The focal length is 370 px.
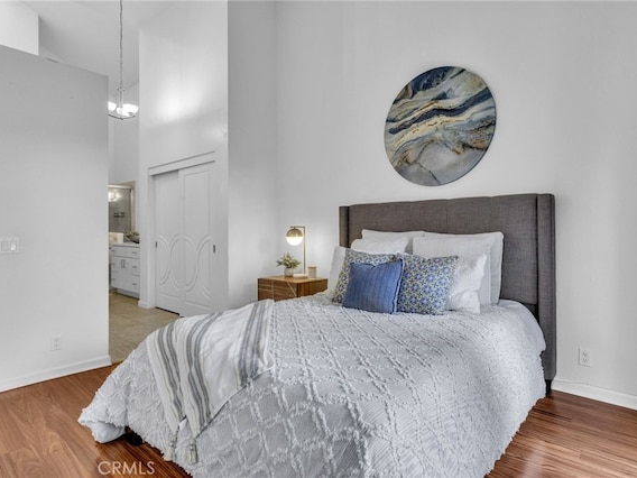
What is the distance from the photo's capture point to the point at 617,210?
2.27 metres

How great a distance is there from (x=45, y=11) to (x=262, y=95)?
10.9 feet

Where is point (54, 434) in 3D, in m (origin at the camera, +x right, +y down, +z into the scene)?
(-1.42, 1.06, 2.05)

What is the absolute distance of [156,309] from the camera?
5.30 m

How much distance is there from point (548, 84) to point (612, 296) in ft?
4.83

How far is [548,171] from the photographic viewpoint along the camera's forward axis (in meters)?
2.52

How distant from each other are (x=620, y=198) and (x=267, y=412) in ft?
7.99

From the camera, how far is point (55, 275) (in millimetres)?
2947

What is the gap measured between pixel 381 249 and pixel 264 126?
7.66 ft

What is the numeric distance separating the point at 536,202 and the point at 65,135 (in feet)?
11.7

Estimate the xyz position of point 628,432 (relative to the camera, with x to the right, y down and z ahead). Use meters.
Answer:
(1.70, 1.06, 1.98)

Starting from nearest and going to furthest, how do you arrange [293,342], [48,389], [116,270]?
[293,342] → [48,389] → [116,270]

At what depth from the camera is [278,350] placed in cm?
150

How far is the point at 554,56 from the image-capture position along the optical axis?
2485 mm

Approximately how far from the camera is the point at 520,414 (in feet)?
6.05

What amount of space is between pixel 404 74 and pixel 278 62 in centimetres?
178

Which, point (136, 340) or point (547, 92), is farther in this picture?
point (136, 340)

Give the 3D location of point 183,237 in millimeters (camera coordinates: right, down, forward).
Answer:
(-1760, -22, 4900)

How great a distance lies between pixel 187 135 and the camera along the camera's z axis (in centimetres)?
458

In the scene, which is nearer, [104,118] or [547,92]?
[547,92]

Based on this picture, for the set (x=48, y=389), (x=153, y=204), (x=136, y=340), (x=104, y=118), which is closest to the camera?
(x=48, y=389)

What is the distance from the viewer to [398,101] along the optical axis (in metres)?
3.26

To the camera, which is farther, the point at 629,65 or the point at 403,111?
the point at 403,111
